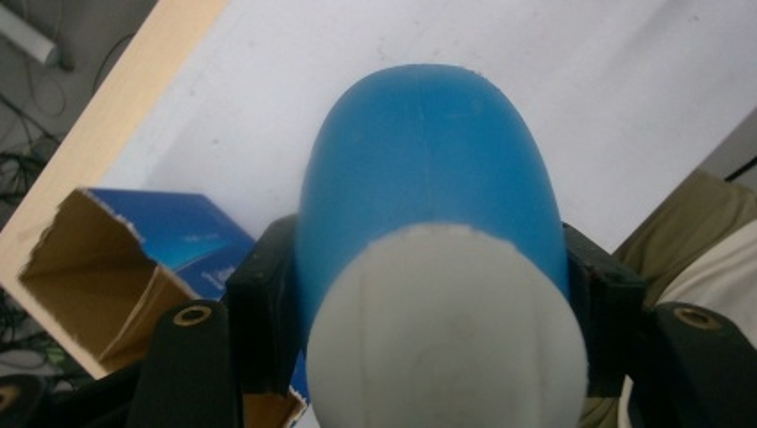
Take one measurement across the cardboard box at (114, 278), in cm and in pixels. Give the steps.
Physical size ≈ 17.2 cm
Endpoints: (67, 332), (191, 194)
Apparent size = √((191 - 67)² + (332 - 194)²) = 186 px
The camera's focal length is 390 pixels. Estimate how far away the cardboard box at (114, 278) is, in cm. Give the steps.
Depth = focal length · physical size / apparent size = 390 · 17.2 / 186 = 36.1 cm
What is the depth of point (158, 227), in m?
0.334
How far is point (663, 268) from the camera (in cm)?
51.4
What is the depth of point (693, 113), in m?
0.380
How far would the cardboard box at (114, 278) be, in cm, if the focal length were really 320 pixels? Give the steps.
Depth = focal length · physical size / apparent size = 320 · 17.2 / 186 = 29.6 cm
